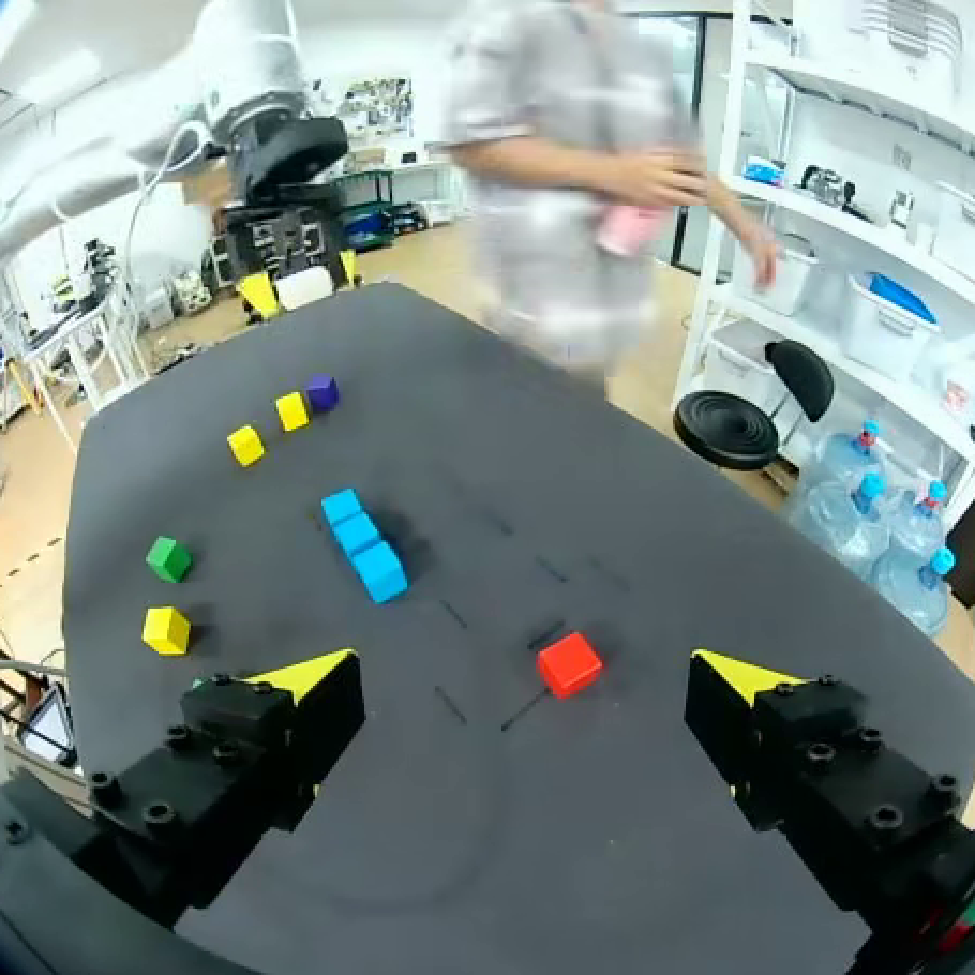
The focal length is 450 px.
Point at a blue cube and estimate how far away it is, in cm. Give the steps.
Pixel: (378, 566)
Endpoints: (368, 547), (393, 597)
Size in pixels = sqrt((393 - 368)**2 + (597 - 547)**2) = 56 px
Real size ~ 4.3 cm
Distance from the camera = focal length * real size / size in pixels = 450 * 4.3 / 56 = 34.6 cm
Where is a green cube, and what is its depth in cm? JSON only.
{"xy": [168, 558], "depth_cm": 30.9}
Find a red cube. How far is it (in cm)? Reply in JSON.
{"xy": [566, 663], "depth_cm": 27.7}
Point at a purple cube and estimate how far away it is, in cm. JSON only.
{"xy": [320, 386], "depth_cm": 48.7}
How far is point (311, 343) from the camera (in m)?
0.62
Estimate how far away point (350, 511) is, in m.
0.36
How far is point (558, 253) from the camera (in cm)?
52.8
